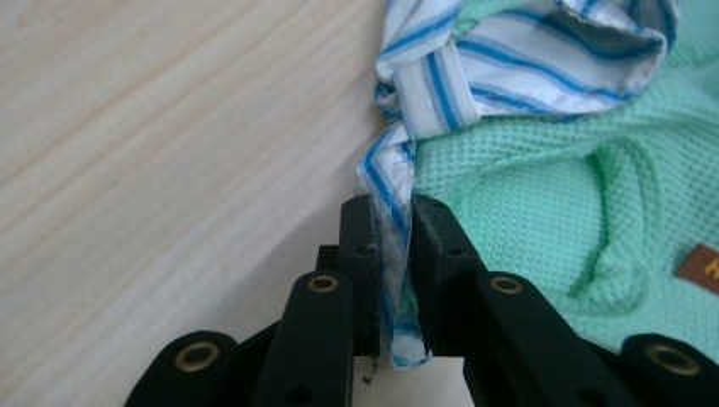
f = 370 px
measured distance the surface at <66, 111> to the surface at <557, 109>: 0.157 meters
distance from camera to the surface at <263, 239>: 0.117 meters
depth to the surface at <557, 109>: 0.099 meters
